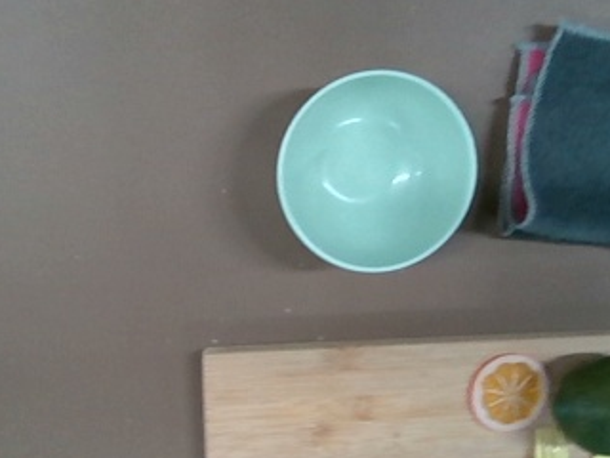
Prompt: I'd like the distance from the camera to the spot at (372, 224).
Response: Roughly 484 millimeters from the viewpoint.

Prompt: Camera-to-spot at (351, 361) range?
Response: Roughly 507 millimeters from the viewpoint.

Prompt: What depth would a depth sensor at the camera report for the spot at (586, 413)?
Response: It's about 481 millimeters away.

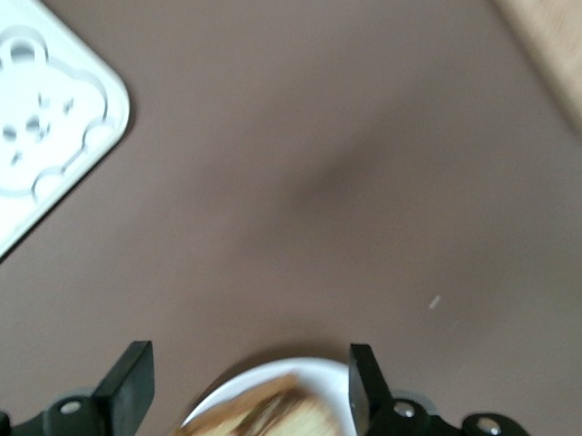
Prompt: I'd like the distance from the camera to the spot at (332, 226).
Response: Roughly 408 millimeters from the viewpoint.

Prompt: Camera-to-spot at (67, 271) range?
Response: Roughly 359 millimeters from the viewpoint.

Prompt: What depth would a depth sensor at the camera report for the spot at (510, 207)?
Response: It's about 449 millimeters away.

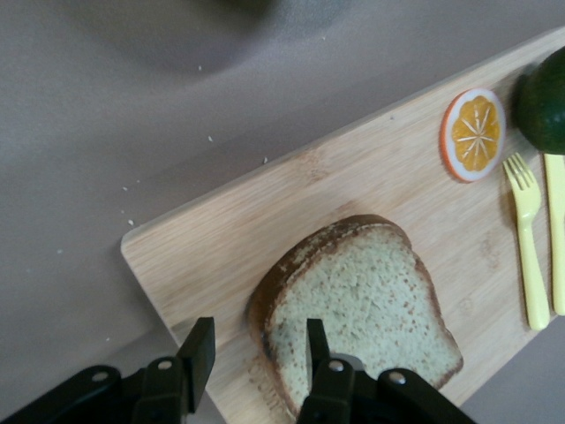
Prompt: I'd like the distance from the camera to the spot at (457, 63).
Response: Roughly 225 millimeters from the viewpoint.

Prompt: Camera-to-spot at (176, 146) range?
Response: Roughly 163 millimeters from the viewpoint.

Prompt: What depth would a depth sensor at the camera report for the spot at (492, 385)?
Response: It's about 303 millimeters away.

